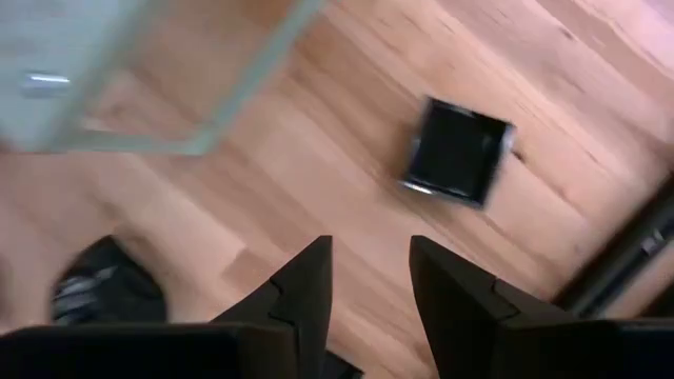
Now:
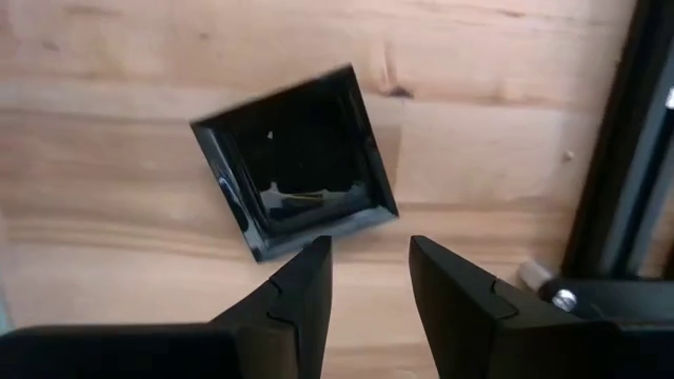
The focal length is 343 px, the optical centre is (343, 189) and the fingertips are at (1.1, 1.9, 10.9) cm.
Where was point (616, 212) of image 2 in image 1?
[587, 292]
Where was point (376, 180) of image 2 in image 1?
[482, 186]
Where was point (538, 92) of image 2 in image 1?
[583, 203]
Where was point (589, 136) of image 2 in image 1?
[594, 243]
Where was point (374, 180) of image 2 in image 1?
[481, 185]
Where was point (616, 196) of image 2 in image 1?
[591, 284]
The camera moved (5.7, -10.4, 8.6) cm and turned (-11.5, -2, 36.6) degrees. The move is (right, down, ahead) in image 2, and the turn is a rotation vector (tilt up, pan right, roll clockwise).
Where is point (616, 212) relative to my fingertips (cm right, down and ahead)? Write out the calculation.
Match in image 1: (587, 292)
Lens distortion: small
With the camera's turn undone = (587, 292) rotated by (11.5, 2, -36.6) degrees = (599, 54)
Parallax in y = 54 - 212 = -158 px
Pixels from centre = 54 - 189 = -135 px
Depth = (focal length * move down - pixels from centre * move ahead) / parallax = (343 * (-10.4) - (-135) * 8.6) / (-158) = (-3567.2 - (-1161)) / (-158) = -2406.2 / (-158) = 15.2 cm
Right of the camera = (x - centre x) * depth / focal length = (616 - 343) * 15.2 / 343 = 12.1 cm
Down from the camera = (y - centre y) * depth / focal length = (212 - 189) * 15.2 / 343 = 1.0 cm
From the fingertips = (right, down, depth) - fingertips = (12.1, 1.0, 15.2) - (1.1, 1.9, 10.9) = (11.0, -0.9, 4.3) cm
Would closing now pinch that exact spot? no
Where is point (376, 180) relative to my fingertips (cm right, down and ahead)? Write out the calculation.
Match in image 1: (482, 186)
Lens distortion: small
With the camera's turn undone = (482, 186) rotated by (11.5, 2, -36.6) degrees = (449, 28)
Parallax in y = 28 - 180 = -152 px
Pixels from centre = 28 - 189 = -161 px
Depth = (focal length * move down - pixels from centre * move ahead) / parallax = (343 * (-10.4) - (-161) * 8.6) / (-152) = (-3567.2 - (-1384.6)) / (-152) = -2182.6 / (-152) = 14.4 cm
Right of the camera = (x - centre x) * depth / focal length = (376 - 343) * 14.4 / 343 = 1.4 cm
Down from the camera = (y - centre y) * depth / focal length = (180 - 189) * 14.4 / 343 = -0.4 cm
From the fingertips = (right, down, depth) - fingertips = (1.4, -0.4, 14.4) - (1.1, 1.9, 10.9) = (0.3, -2.3, 3.5) cm
Would closing now pinch that exact spot? no
